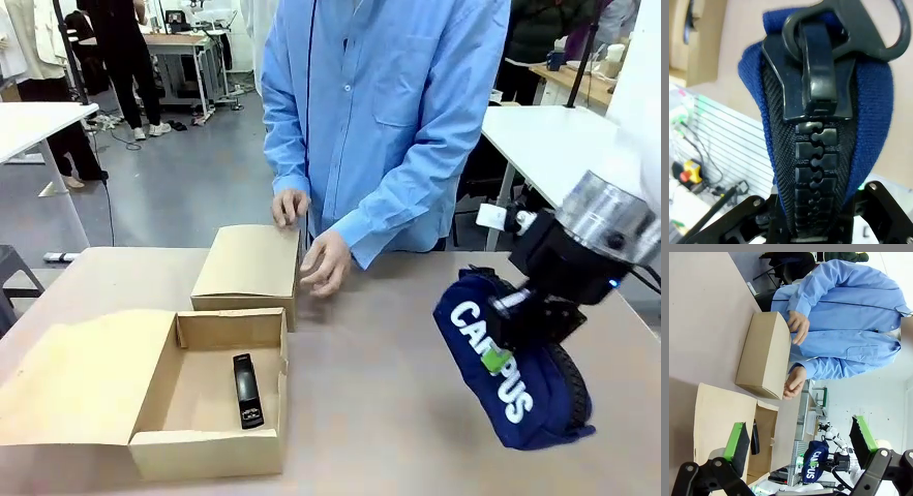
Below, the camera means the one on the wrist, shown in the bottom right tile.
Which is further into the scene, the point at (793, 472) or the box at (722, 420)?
point at (793, 472)
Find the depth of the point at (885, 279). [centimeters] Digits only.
62.3
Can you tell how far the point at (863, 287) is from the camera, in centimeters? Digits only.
66.0
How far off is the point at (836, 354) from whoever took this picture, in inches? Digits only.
30.9
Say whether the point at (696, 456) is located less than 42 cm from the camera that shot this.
yes
